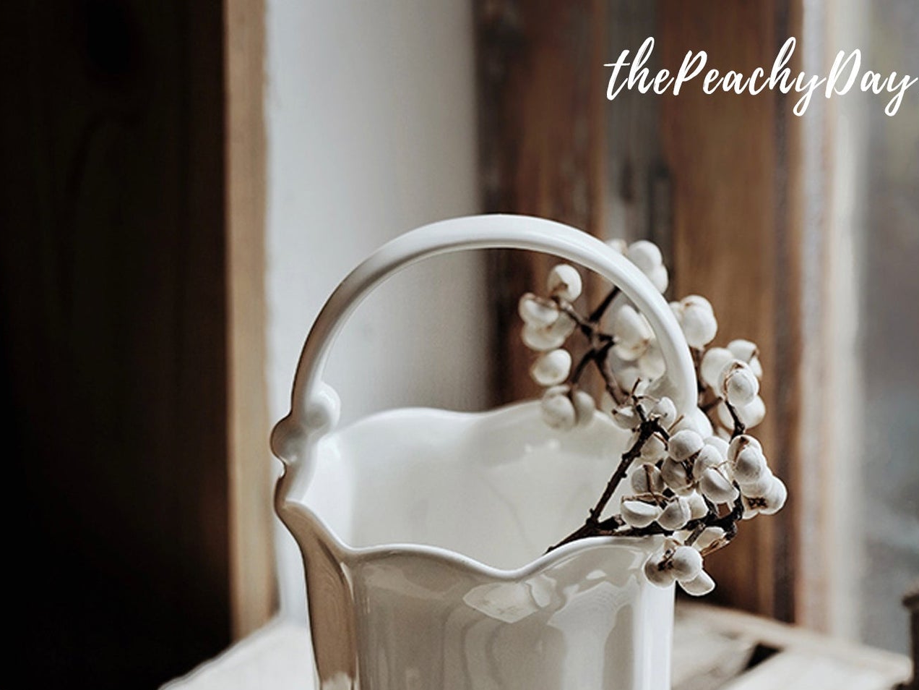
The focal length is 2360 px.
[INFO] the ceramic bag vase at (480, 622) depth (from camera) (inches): 23.2
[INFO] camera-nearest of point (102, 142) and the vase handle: vase handle
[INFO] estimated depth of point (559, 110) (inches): 34.8
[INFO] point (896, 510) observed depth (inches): 34.6
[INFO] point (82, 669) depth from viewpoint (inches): 35.0
